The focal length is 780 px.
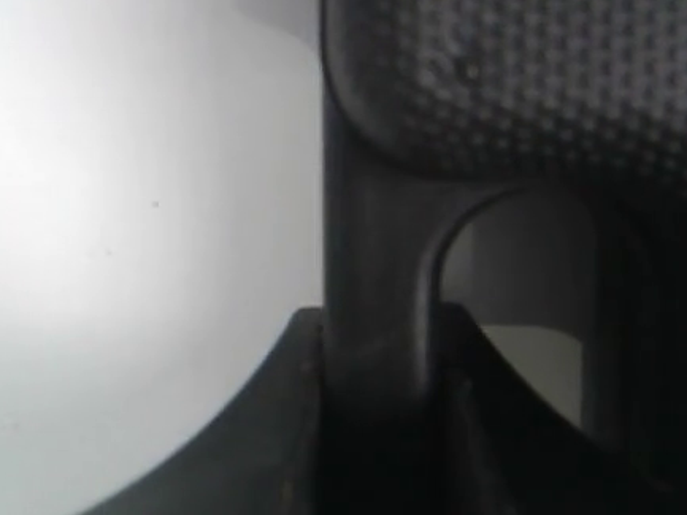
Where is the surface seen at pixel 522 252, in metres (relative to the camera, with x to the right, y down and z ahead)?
(0.029, -0.001, 0.126)

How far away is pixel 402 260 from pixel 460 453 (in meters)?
0.02

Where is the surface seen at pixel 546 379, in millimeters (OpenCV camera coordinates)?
(34, 20, 131)

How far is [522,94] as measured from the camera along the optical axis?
2.90 inches

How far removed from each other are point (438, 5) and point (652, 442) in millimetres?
59

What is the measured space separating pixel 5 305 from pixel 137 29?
0.161 feet

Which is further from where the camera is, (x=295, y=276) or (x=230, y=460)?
(x=295, y=276)

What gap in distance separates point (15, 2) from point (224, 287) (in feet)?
0.18

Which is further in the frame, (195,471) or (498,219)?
(498,219)

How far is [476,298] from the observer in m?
0.13

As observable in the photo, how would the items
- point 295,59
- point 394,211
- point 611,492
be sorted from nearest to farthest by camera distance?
point 611,492 < point 394,211 < point 295,59

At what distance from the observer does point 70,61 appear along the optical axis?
0.398 feet

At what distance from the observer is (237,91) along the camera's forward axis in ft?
0.40

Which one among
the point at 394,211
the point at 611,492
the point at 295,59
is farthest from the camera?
the point at 295,59

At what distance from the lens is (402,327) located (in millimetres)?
92

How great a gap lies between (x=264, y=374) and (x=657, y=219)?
0.159 ft

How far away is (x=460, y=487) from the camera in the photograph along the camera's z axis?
8.0cm

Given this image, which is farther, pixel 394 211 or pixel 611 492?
pixel 394 211

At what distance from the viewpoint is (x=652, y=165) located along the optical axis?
76mm

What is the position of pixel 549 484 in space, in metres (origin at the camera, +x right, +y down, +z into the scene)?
(0.018, 0.020, 0.071)

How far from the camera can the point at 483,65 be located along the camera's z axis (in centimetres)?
7.3

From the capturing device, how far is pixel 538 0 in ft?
0.24
